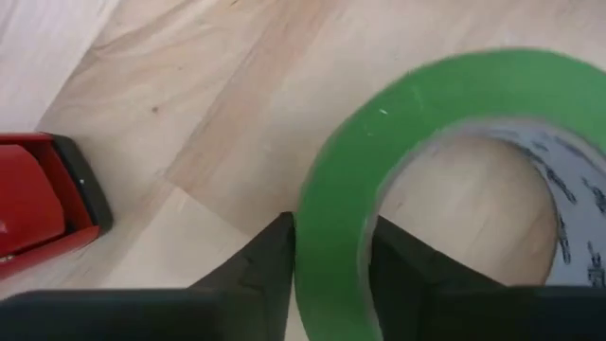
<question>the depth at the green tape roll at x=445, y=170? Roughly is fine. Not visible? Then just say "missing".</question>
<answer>around 11 cm</answer>
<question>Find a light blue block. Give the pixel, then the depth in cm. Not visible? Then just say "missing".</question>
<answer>missing</answer>
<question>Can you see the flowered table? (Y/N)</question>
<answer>N</answer>
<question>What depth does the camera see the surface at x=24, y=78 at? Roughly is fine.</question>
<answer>around 10 cm</answer>
